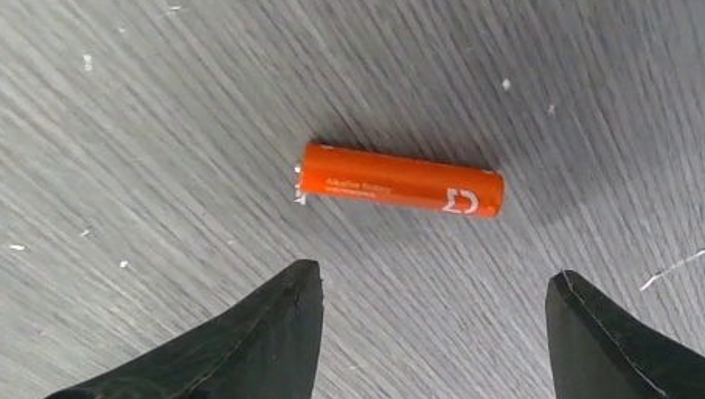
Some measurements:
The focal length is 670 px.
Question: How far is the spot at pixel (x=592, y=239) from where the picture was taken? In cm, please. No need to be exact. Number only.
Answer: 16

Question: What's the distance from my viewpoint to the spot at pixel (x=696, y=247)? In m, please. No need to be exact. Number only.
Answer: 0.16

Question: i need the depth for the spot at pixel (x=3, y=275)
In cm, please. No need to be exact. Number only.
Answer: 18

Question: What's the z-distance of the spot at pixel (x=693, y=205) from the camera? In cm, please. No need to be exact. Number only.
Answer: 15

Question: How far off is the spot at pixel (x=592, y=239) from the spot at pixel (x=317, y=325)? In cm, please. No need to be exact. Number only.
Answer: 7

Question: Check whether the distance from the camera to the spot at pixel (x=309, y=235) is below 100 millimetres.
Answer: No.

